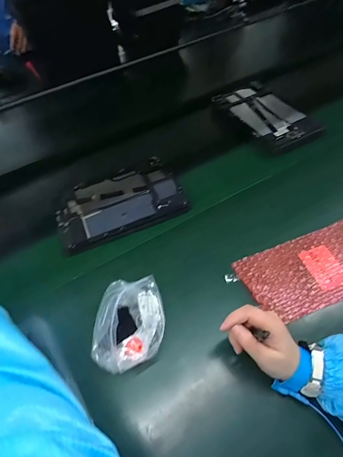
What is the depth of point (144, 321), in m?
0.361
